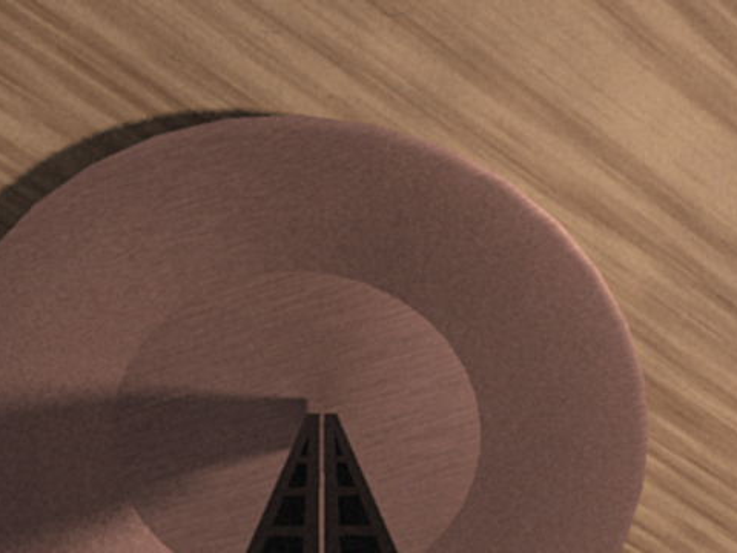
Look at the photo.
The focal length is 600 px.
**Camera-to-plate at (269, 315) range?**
16.5 centimetres

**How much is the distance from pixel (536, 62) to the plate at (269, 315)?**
9.6 centimetres

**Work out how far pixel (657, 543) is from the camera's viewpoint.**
20.0 centimetres

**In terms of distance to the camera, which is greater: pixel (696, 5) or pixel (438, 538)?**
Pixel (438, 538)

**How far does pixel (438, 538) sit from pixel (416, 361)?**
6.1 centimetres

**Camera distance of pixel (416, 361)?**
17.2 centimetres

